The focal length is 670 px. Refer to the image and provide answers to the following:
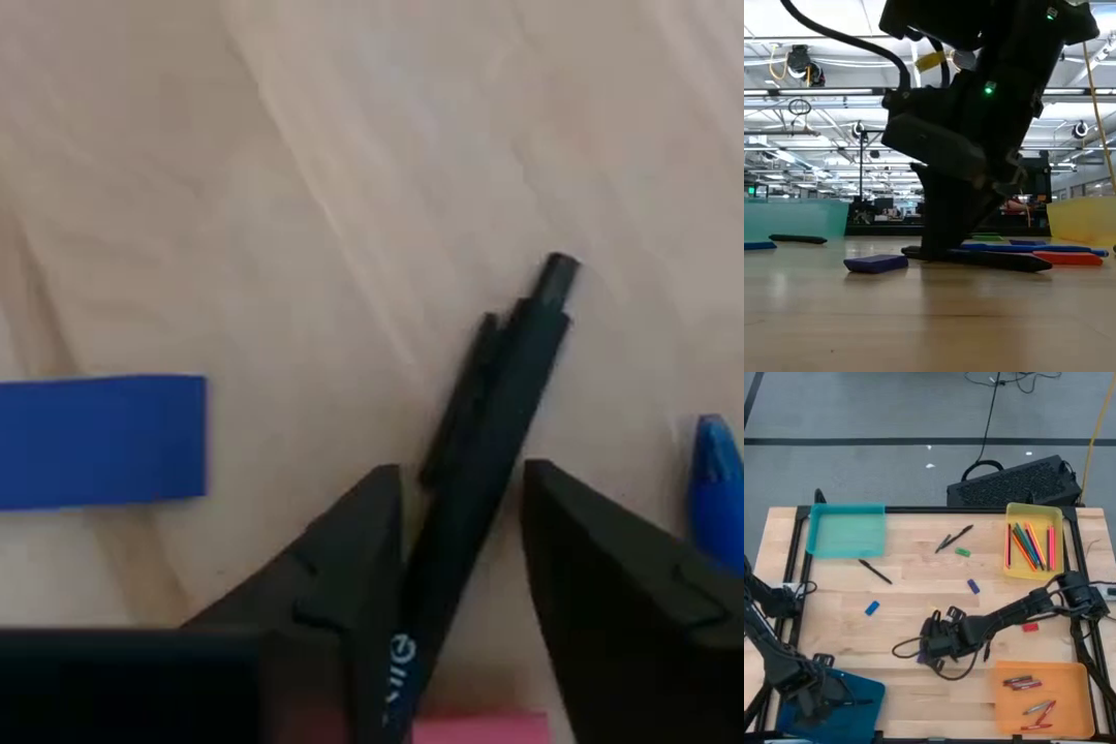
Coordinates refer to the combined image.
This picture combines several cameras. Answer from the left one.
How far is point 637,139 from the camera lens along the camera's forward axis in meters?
0.103

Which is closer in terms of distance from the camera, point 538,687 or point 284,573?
point 284,573

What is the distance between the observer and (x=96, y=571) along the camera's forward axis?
0.323ft

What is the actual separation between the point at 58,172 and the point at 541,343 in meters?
0.077

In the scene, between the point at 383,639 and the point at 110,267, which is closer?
the point at 383,639

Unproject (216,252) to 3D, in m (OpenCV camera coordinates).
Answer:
(-0.023, -0.018, 0.102)

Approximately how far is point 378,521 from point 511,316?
3.8 centimetres

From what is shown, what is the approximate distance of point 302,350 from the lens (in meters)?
0.101

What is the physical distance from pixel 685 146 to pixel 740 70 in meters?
0.016

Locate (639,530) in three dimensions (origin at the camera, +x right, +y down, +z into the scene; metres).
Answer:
(0.032, 0.019, 0.078)

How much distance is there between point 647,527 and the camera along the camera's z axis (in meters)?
0.079

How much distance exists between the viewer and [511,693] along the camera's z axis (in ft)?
0.308

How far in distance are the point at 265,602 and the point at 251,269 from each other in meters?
0.054

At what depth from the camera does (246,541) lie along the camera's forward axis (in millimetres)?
99

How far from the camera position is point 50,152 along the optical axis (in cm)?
10.3

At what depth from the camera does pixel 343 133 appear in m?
0.103
